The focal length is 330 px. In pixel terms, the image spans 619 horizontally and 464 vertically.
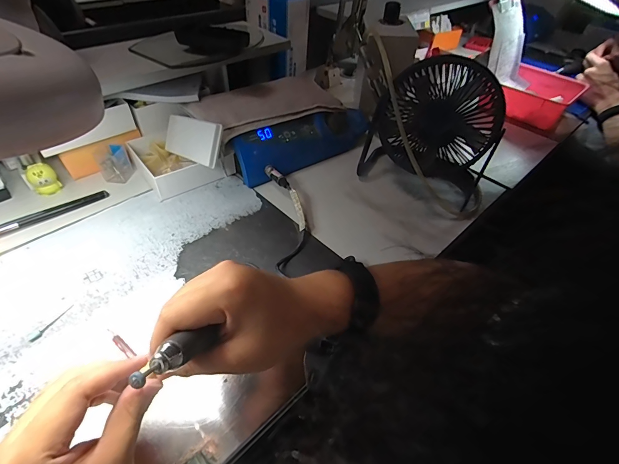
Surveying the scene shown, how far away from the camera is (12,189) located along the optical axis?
1.636 ft

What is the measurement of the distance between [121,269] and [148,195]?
0.142 meters

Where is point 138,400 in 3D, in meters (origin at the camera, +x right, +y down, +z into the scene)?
(-0.116, 0.114, 0.225)

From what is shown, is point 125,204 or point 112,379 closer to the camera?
point 112,379

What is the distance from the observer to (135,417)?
0.730 feet

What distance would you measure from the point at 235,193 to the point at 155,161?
142mm

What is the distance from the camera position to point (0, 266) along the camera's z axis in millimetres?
401

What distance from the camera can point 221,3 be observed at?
1.474 m

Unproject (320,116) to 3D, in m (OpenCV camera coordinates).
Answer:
(0.019, -0.198, 0.571)

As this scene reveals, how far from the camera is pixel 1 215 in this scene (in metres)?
0.474

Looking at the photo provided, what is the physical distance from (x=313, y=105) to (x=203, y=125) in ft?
0.639

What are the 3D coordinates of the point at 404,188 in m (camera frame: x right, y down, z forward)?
(0.156, -0.072, 0.545)

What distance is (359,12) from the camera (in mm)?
684

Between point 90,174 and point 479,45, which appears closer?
point 90,174

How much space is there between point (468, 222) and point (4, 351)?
1.940 feet

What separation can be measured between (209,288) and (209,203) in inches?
11.71

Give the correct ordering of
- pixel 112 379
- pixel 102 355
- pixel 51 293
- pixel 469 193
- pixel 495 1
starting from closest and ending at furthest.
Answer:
1. pixel 112 379
2. pixel 102 355
3. pixel 51 293
4. pixel 469 193
5. pixel 495 1

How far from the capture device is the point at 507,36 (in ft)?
2.396

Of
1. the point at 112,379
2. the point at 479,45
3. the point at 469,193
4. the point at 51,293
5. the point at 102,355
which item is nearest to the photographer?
the point at 112,379

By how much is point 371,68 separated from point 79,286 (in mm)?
542

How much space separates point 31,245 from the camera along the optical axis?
0.425 m

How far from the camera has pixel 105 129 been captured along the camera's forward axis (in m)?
0.512
